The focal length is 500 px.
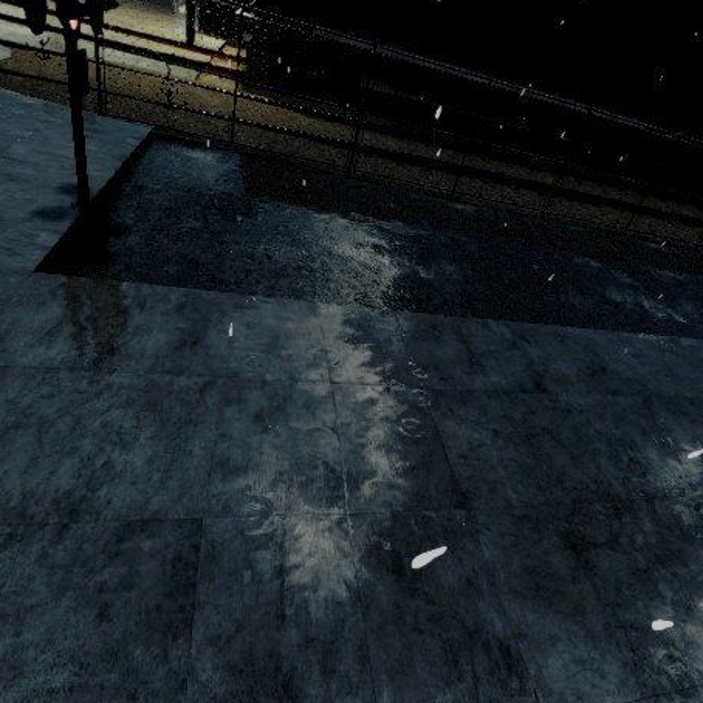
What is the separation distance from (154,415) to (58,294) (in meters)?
1.67

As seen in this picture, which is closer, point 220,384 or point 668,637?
point 668,637

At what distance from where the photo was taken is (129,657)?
8.22 ft

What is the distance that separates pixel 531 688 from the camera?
266cm

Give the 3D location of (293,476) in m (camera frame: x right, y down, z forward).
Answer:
(-0.37, 0.83, 3.46)

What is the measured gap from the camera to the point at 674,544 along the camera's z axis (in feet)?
11.8

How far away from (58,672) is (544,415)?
12.5 feet

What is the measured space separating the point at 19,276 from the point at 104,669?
3454mm

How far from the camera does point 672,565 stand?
343cm

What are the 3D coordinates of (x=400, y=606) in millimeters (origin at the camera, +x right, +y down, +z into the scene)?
(298, 1445, 2890)

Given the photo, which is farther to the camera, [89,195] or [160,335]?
[89,195]

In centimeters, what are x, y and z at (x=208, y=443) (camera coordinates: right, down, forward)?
(-95, 62, 355)

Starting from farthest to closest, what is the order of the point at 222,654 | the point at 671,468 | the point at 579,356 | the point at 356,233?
the point at 356,233, the point at 579,356, the point at 671,468, the point at 222,654

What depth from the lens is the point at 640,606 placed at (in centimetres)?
314

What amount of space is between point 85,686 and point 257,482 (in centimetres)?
128

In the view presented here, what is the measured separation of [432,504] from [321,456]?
2.82 feet

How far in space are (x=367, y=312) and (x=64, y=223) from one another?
3257 mm

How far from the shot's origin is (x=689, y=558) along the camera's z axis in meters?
3.51

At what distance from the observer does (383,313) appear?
5.31 m

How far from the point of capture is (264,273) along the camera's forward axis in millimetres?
6247

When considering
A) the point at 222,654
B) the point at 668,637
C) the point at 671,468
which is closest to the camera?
the point at 222,654

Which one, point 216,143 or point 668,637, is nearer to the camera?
point 668,637

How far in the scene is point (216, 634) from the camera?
2637mm
